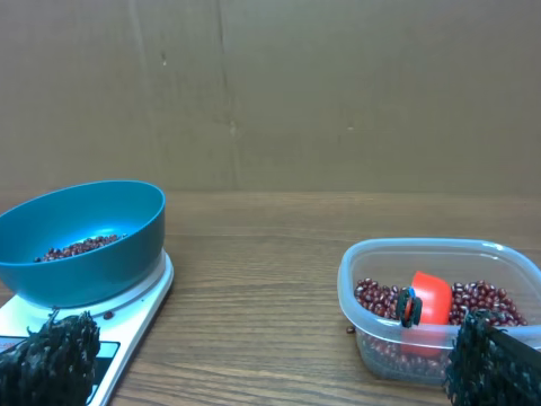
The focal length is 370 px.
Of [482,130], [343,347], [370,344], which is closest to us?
[370,344]

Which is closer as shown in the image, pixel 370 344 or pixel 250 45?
pixel 370 344

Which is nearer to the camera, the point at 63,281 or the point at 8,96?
the point at 63,281

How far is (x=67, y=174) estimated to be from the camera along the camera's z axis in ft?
2.30

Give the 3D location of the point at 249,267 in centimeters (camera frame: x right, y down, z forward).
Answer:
(-2.5, 7.8, 44.2)

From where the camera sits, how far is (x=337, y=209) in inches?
22.19

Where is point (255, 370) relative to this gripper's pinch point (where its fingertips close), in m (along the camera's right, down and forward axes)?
(-0.015, 0.107, 0.213)

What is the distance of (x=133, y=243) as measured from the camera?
325 mm

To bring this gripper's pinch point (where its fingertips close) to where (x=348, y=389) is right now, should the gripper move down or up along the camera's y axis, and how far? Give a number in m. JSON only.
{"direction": "down", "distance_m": 0.112}

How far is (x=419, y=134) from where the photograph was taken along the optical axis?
0.56 m

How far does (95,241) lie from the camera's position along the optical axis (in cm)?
41.5

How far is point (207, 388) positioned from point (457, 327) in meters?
0.20

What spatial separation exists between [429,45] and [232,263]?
1.318 ft

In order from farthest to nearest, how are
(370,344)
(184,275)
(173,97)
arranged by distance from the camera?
1. (173,97)
2. (184,275)
3. (370,344)

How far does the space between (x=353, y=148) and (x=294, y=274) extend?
256 mm

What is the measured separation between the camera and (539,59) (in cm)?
48.6

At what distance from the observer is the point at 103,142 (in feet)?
2.16

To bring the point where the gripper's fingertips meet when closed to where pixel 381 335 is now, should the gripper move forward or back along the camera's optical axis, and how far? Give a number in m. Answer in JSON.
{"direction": "forward", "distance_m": 0.153}

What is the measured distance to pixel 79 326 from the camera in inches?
3.42

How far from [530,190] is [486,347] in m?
0.61

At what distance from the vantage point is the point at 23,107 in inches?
25.86

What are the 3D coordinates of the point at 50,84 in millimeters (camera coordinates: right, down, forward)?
(-375, -203, 628)

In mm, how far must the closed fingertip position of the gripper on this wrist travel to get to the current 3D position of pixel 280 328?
268

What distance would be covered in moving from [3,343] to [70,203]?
157 millimetres

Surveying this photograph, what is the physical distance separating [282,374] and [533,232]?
0.39 m

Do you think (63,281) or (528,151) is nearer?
(63,281)

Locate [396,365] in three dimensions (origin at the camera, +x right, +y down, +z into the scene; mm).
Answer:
(93, 121, 268)
